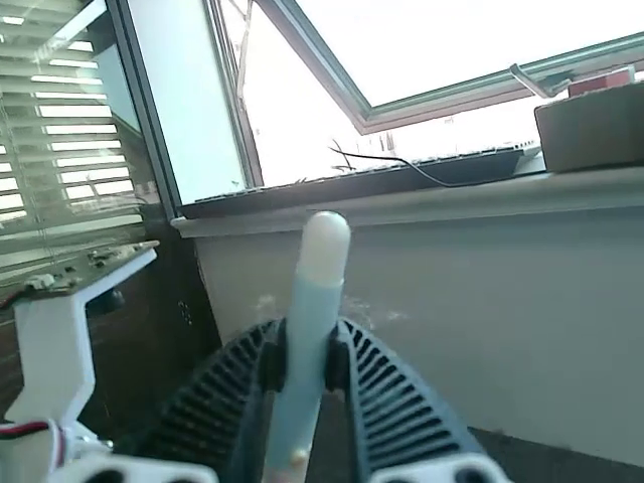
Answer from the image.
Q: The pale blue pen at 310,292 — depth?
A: 116 mm
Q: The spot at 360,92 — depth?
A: 1127 mm
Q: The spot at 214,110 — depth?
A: 868 mm
